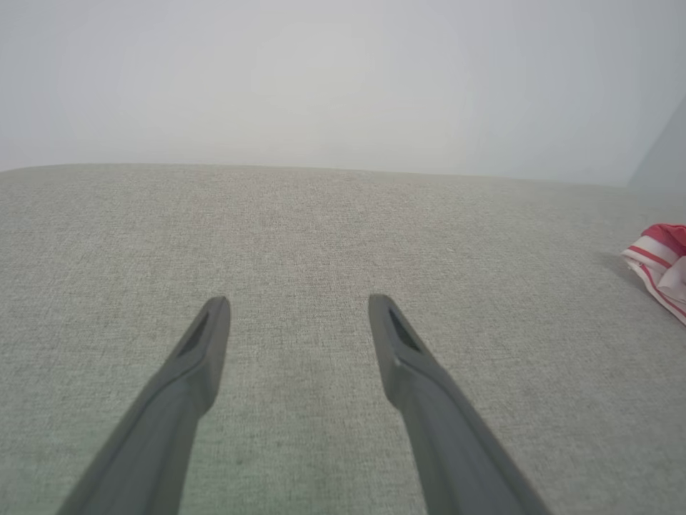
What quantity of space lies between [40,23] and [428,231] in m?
0.529

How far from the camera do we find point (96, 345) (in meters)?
0.170

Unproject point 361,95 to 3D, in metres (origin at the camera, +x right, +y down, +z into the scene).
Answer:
(0.027, -0.239, 0.509)

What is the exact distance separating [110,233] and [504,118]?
0.586 m

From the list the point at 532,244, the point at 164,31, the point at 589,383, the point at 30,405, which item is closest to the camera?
the point at 30,405

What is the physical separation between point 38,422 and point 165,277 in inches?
3.85

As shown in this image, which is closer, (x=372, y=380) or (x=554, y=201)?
(x=372, y=380)

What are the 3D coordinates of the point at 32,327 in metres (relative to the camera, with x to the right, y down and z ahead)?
(-0.171, 0.039, 0.172)

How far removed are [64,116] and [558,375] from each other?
0.627 metres

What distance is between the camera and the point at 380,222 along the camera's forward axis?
28.2 centimetres

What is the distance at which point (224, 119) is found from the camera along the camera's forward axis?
1.611ft

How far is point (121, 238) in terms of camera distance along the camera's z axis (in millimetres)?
240

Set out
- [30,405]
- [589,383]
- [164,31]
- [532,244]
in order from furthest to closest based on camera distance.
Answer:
1. [164,31]
2. [532,244]
3. [589,383]
4. [30,405]

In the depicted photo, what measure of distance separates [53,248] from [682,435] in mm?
385

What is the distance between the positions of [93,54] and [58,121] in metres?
0.118

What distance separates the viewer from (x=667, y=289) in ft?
0.808

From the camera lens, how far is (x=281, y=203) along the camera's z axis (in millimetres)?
295

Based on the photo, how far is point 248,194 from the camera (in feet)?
0.997

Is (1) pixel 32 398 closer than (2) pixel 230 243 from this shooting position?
Yes

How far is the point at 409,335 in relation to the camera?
8.6 centimetres

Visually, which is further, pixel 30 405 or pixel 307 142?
pixel 307 142

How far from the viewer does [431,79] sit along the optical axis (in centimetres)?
51.6

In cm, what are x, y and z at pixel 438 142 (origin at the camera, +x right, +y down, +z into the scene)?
(15.6, -18.9, 58.2)
